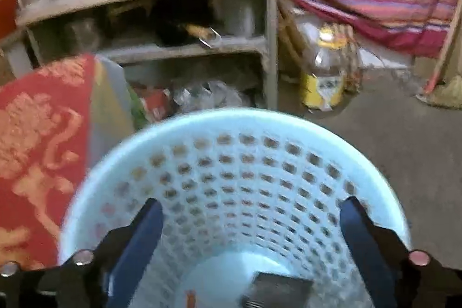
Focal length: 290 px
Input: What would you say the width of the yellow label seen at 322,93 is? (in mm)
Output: roughly 151 mm
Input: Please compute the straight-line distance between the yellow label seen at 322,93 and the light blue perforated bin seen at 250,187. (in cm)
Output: roughly 75.0 cm
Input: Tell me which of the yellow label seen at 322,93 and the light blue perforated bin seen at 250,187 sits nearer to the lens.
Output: the light blue perforated bin
